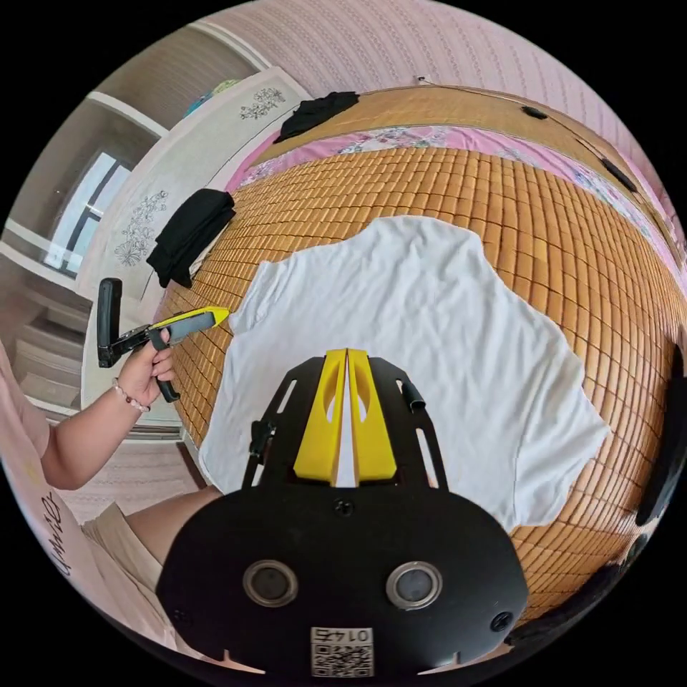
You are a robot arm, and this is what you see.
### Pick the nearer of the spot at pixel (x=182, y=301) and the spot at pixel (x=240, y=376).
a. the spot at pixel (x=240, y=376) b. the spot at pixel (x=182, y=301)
a

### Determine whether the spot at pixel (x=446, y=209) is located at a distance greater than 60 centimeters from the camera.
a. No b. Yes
a

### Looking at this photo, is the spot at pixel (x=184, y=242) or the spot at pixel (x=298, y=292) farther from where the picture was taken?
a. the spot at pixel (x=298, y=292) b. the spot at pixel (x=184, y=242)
b

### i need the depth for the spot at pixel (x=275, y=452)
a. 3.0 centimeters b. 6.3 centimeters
b

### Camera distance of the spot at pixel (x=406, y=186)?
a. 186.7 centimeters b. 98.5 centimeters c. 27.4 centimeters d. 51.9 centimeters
c

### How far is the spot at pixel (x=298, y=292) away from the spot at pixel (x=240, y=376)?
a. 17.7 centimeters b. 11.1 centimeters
a

